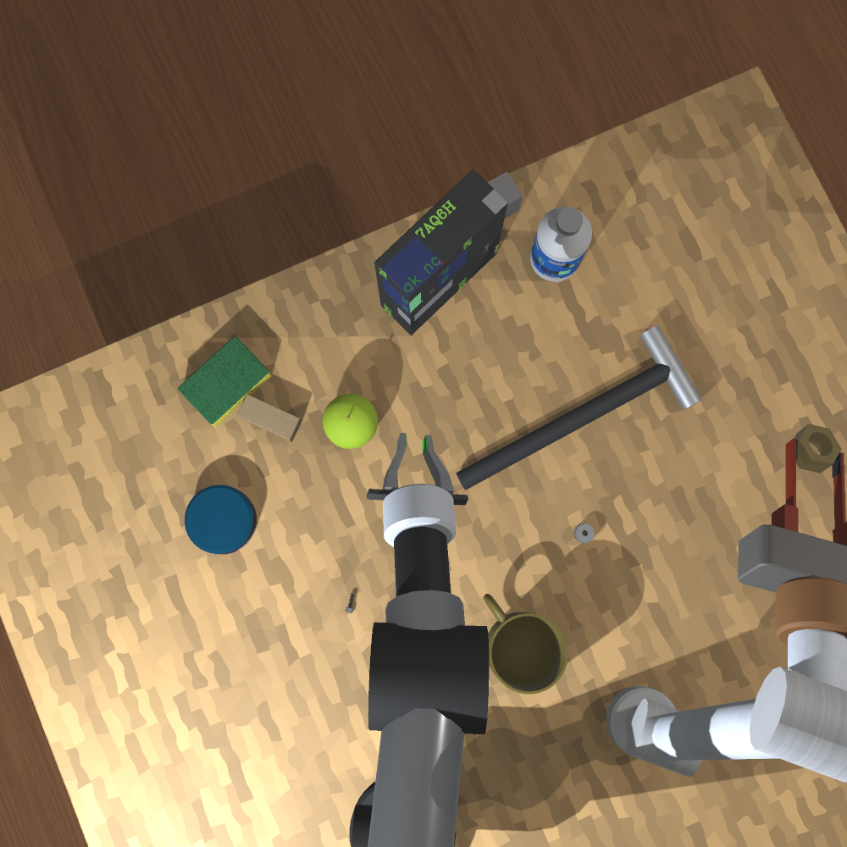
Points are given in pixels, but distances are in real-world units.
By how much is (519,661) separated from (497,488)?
216 mm

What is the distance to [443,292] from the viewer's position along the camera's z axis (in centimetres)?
130.3

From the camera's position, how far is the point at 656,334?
1.333m

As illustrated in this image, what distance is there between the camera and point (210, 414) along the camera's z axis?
1.314 meters

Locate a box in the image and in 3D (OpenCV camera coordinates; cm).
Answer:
[440, 251], at (2.0, -19.3, 117.9)

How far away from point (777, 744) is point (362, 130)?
5.894 ft

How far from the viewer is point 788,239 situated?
1.379 m

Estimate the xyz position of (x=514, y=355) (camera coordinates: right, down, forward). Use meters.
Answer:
(0.118, -0.088, 1.356)

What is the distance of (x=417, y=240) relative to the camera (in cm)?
118.1

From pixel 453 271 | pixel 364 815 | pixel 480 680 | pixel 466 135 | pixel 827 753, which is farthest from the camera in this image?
pixel 466 135

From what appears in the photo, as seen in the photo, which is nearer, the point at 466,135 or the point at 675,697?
the point at 675,697

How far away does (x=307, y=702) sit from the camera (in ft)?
4.233

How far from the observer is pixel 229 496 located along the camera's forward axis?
4.243ft

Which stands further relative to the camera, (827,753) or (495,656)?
(495,656)

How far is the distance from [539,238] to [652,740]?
593 millimetres

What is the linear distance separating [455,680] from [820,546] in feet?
1.112

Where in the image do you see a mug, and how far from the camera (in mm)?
(525,650), 1296 mm

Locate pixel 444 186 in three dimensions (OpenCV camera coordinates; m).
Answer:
(0.045, -0.510, 2.259)

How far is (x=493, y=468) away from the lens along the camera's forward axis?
1.310 m
